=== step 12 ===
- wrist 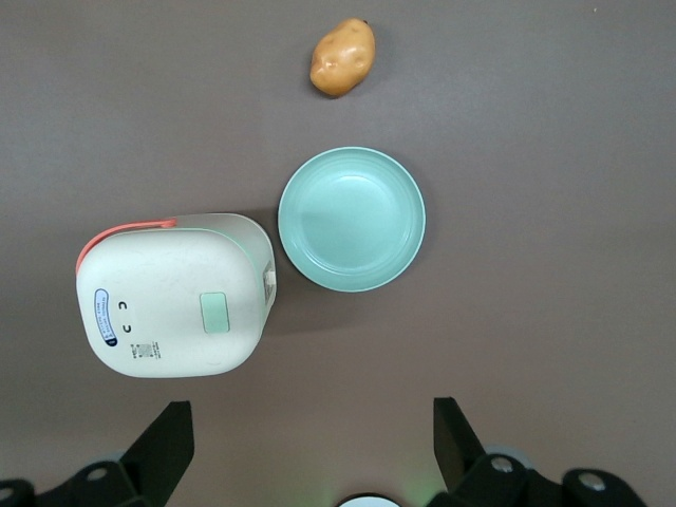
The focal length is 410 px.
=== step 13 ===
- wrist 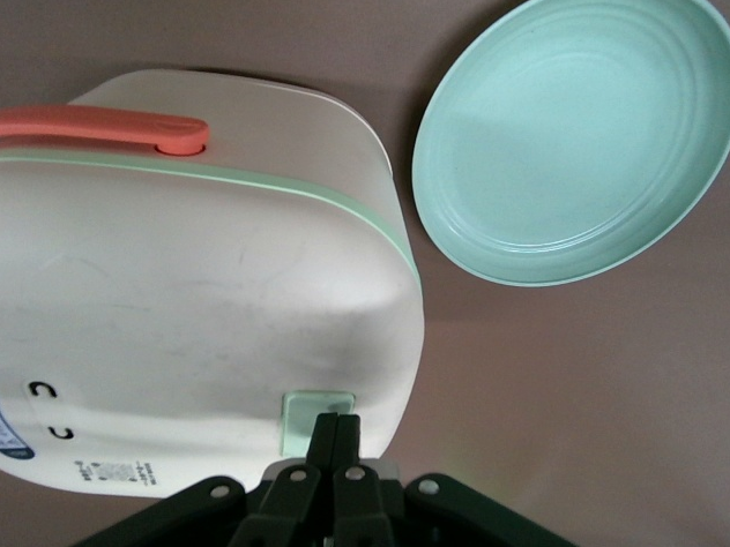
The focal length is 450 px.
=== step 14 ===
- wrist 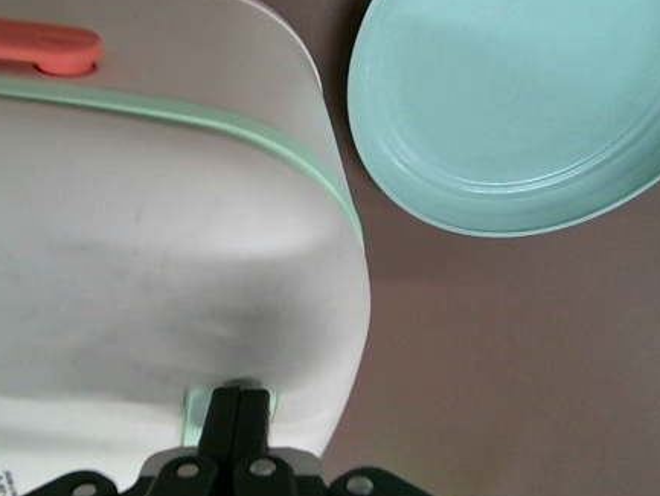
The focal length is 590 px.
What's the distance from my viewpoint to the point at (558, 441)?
About 551mm.
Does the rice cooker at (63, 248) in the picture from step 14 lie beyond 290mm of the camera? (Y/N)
N.
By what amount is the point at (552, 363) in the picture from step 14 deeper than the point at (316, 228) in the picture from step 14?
About 330mm.
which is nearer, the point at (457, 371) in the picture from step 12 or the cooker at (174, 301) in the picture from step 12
The cooker at (174, 301) in the picture from step 12.
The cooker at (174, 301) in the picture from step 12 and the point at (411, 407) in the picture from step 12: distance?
About 417mm.
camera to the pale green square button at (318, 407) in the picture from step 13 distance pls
About 159mm.
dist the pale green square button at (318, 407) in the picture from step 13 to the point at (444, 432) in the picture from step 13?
About 373mm.
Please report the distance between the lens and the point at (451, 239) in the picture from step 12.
About 582mm.
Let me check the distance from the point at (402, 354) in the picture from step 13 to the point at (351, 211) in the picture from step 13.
About 52mm.
